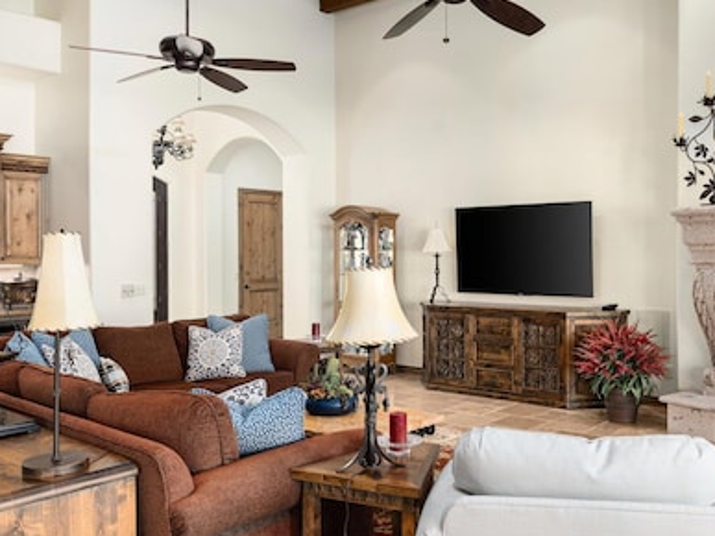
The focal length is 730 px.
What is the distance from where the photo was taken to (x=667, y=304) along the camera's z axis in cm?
579

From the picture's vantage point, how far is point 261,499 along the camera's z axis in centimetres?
249

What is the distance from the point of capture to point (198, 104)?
24.0 feet

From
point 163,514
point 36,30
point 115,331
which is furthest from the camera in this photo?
point 36,30

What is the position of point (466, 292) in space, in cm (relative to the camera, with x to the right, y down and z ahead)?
(110, 25, 722)

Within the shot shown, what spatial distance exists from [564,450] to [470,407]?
4.38 metres

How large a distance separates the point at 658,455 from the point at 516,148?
17.4 ft

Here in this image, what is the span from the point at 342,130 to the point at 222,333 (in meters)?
3.65

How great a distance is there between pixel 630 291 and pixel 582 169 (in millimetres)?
1163

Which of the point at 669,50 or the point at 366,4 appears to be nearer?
the point at 669,50

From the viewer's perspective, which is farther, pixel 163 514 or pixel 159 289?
pixel 159 289

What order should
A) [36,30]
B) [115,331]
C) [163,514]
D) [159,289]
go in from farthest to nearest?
[159,289]
[36,30]
[115,331]
[163,514]

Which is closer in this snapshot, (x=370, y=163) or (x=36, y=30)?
(x=36, y=30)

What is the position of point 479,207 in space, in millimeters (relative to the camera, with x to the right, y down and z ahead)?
(1205, -592, 7056)

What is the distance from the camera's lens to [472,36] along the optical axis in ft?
23.5

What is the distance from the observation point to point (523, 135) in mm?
6744

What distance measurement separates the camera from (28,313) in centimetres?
661

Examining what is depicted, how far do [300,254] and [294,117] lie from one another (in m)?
1.53

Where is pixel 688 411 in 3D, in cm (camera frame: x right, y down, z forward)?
(233, 101, 493)

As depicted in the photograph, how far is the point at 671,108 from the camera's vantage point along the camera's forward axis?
564 cm

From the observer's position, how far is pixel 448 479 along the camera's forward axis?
2.21 meters

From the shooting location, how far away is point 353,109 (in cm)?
839

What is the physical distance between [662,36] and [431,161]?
2681 mm
